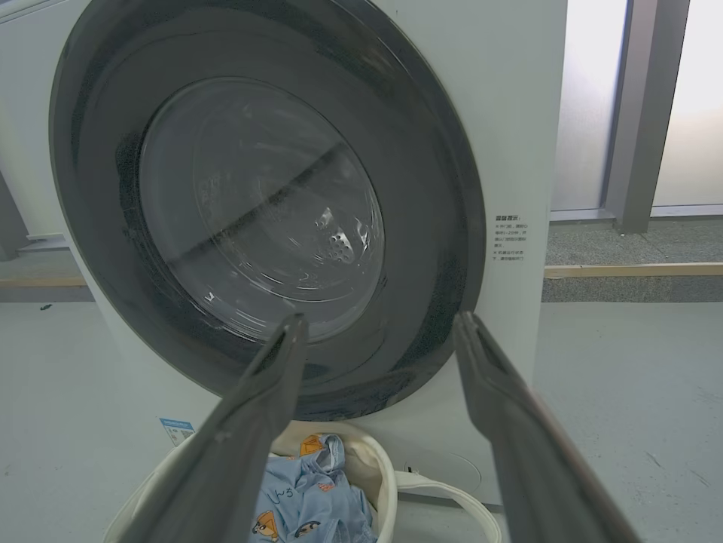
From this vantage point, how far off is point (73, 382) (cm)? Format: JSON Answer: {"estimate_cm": 94.9}
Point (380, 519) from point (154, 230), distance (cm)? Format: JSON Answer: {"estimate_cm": 41.0}
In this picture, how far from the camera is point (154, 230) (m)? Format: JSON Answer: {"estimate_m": 0.451}
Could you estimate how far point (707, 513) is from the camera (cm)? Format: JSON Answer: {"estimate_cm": 46.4}
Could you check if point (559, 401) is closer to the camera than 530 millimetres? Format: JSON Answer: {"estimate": false}
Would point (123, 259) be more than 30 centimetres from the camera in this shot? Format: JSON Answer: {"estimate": true}
